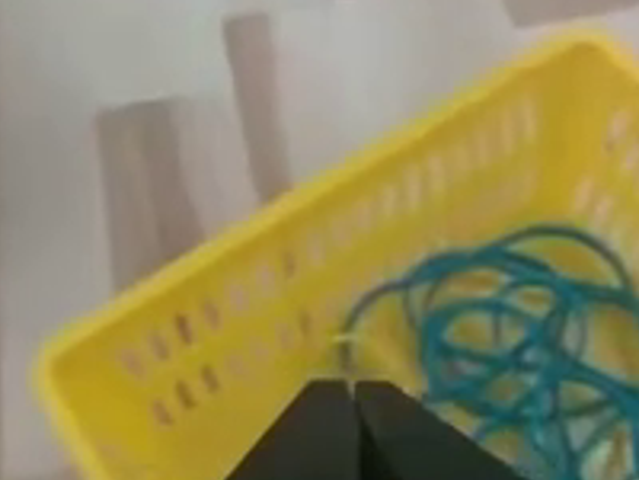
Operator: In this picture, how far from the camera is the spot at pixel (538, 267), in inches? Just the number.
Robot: 10.7
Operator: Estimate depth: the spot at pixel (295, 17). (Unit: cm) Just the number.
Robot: 32.7
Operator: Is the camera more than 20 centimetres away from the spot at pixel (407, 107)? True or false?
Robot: True
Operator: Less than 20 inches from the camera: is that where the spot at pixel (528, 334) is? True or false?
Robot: True
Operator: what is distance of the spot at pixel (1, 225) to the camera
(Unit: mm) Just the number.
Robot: 296
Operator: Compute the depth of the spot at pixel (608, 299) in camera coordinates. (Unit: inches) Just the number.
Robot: 10.5
